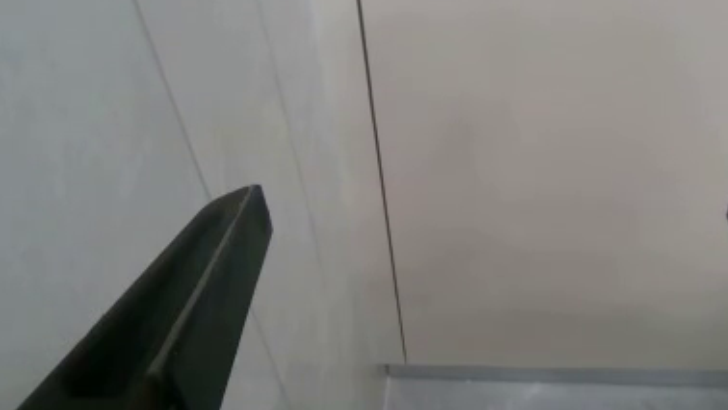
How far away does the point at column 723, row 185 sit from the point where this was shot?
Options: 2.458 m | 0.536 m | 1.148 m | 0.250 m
0.536 m
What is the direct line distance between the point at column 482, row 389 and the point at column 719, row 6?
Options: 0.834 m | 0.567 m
0.567 m
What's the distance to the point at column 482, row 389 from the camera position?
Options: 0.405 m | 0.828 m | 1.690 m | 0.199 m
0.828 m
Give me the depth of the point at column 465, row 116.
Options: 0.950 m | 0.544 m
0.544 m
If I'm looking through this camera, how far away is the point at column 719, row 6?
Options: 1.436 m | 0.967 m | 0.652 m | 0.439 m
0.439 m
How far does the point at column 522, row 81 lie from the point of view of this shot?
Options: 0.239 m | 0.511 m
0.511 m
